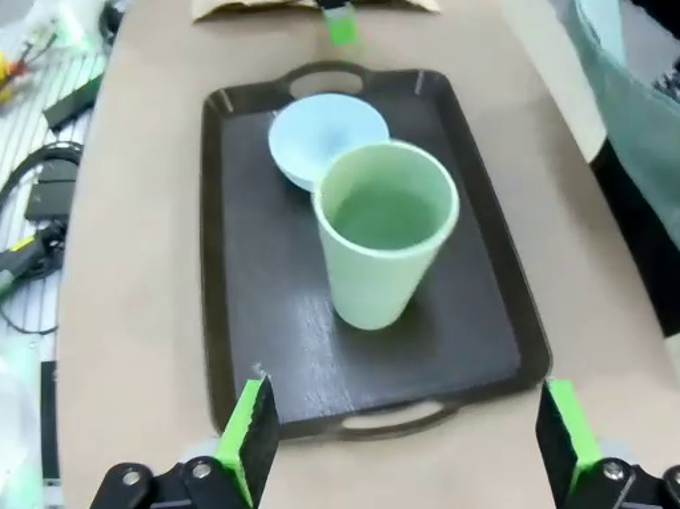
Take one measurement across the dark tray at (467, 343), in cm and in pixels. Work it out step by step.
Actual size ≈ 28.7 cm
Edge pixels: (203, 262), (509, 234)
Apparent size = √((509 − 203)² + (262 − 234)²) = 307 px
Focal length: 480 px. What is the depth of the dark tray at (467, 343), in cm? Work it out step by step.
Depth = focal length × actual size / apparent size = 480 × 28.7 / 307 = 44.9 cm
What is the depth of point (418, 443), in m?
0.38
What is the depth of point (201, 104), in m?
0.53
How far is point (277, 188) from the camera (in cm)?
47.6
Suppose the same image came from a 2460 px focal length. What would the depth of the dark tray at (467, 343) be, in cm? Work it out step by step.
Depth = focal length × actual size / apparent size = 2460 × 28.7 / 307 = 230.0 cm
